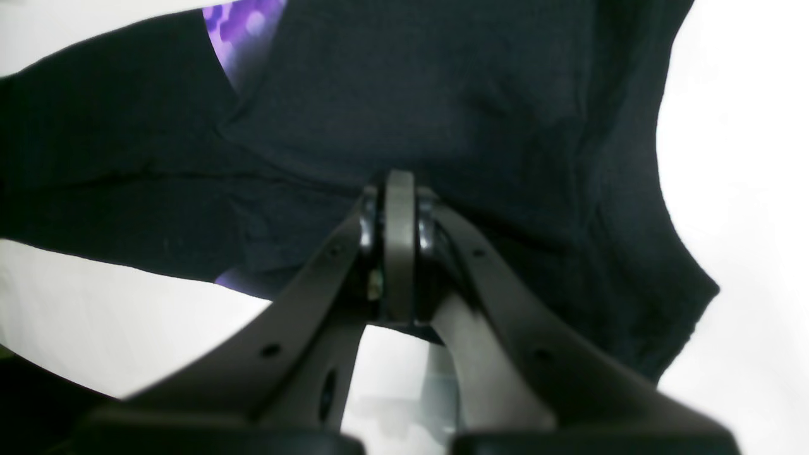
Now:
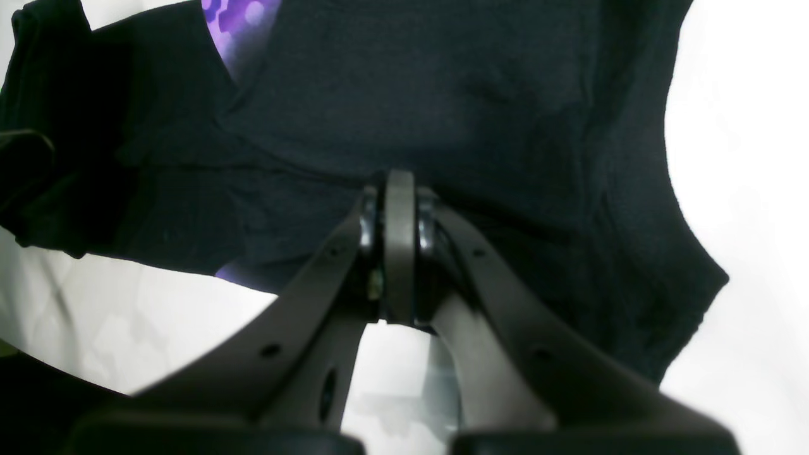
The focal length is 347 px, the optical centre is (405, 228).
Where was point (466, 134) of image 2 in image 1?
[464, 143]
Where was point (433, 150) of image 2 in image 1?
[431, 159]
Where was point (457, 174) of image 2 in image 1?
[454, 182]
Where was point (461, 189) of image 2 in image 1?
[458, 197]
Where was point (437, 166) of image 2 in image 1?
[435, 175]
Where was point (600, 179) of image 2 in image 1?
[595, 188]
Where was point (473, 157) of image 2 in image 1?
[471, 166]
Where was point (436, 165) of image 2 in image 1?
[434, 174]
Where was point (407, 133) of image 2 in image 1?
[405, 141]
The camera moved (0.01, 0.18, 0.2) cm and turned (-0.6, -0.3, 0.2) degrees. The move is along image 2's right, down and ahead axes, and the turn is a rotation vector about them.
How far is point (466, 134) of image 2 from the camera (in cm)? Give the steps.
In image 1: (464, 143)
Lens distortion: small
With the camera's turn undone = (464, 143) rotated by (0.6, 0.3, -0.2) degrees = (466, 139)
Disparity in y = 139 - 134 = 5 px, too small to triangulate
Estimated depth: about 16.0 cm
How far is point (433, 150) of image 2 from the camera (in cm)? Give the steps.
In image 1: (431, 159)
Lens distortion: small
With the camera's turn undone = (431, 159) rotated by (0.6, 0.3, -0.2) degrees = (433, 155)
Disparity in y = 155 - 150 = 5 px, too small to triangulate
Estimated depth: about 16.3 cm
